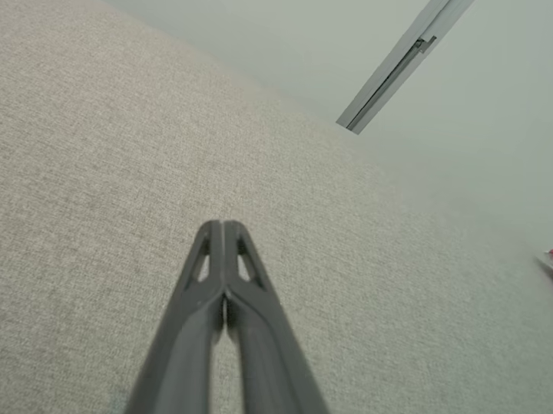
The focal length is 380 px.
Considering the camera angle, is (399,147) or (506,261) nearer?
(506,261)

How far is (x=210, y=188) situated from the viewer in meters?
0.248

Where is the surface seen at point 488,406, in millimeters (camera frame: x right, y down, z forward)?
(137, 131, 259)

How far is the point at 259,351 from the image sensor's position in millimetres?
67

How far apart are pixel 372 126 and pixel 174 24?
475mm

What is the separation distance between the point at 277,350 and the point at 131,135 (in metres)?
0.213

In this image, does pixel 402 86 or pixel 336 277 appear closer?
pixel 336 277

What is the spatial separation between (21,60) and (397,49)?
2.286ft

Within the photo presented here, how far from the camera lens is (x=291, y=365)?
6.3 centimetres

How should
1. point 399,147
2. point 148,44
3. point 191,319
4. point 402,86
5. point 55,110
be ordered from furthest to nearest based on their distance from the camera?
point 399,147, point 402,86, point 148,44, point 55,110, point 191,319

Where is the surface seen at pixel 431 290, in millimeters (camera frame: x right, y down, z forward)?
(119, 65, 308)

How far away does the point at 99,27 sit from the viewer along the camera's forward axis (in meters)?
0.340

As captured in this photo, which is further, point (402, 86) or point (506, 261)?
point (402, 86)

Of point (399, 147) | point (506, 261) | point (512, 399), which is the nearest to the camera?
point (512, 399)

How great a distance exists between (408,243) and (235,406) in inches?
8.97

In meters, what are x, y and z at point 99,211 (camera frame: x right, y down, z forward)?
(-0.092, 0.002, 0.187)

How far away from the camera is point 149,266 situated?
18.3 centimetres

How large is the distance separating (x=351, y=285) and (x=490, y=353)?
129 mm

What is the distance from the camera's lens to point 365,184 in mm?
386

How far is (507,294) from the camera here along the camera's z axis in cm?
38.2

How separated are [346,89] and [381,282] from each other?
605mm

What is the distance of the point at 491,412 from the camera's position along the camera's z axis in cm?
25.8

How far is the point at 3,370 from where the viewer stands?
125 mm
